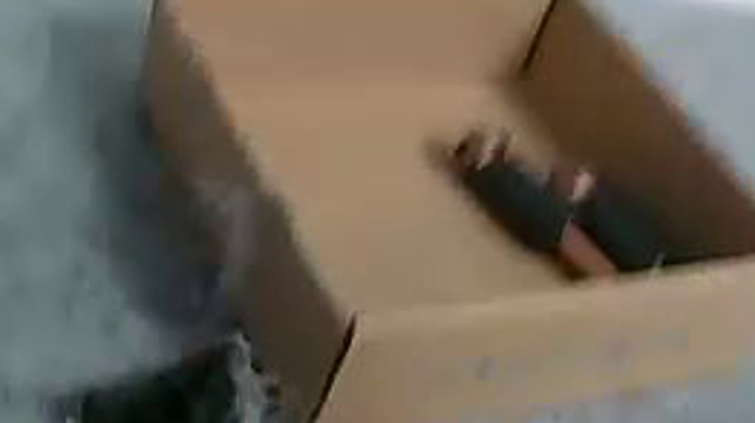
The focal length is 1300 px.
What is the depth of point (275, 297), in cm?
33.0
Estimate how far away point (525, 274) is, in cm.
40.6
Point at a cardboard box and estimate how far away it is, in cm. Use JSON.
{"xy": [304, 79], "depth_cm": 45.1}
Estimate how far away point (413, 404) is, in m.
0.339
